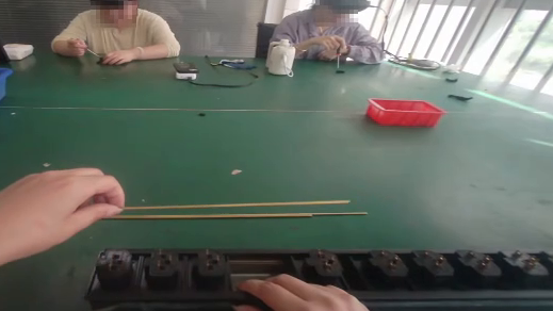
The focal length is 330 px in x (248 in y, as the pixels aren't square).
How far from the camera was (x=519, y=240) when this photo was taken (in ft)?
3.882

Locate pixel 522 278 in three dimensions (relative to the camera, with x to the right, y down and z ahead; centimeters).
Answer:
(63.4, 42.9, 117.1)

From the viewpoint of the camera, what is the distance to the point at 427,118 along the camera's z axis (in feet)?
2.989

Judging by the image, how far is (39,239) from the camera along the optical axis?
198 millimetres

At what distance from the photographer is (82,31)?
1.363 metres

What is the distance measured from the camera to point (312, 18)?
156.5cm

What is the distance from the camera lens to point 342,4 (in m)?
1.393

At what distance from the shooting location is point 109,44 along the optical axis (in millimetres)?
1445

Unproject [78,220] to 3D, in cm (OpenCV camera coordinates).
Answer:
(-14.6, 6.5, 23.1)

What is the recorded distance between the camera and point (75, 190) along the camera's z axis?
221 millimetres

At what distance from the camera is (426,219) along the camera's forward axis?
1.089m

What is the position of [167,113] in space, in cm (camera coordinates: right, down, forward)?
(-27.3, -13.9, 79.0)
